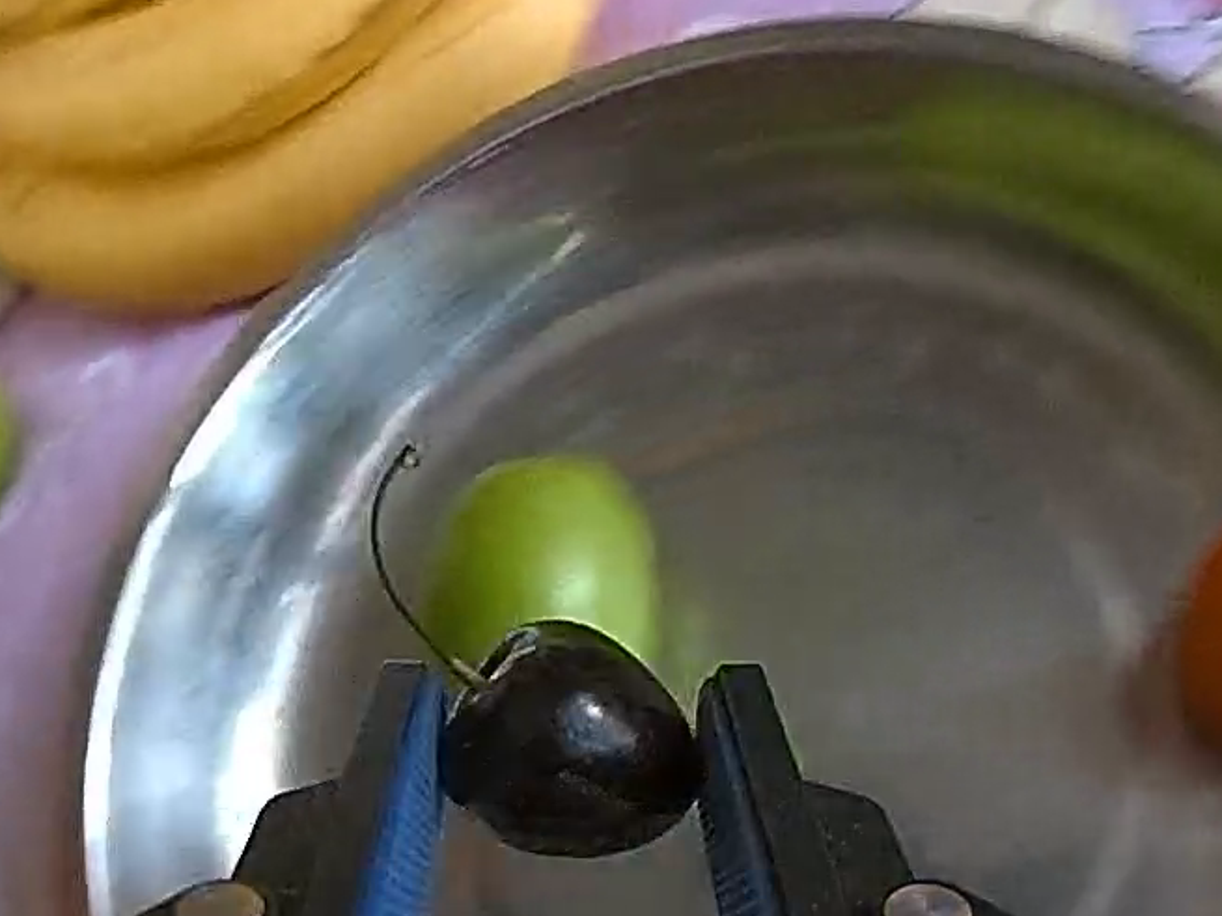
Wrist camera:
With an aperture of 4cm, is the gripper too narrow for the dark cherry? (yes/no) no
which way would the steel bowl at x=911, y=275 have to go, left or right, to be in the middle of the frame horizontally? left
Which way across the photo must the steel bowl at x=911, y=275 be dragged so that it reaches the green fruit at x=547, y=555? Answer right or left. left
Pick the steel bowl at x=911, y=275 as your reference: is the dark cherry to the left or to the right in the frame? left
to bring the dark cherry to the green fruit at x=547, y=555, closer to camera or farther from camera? farther
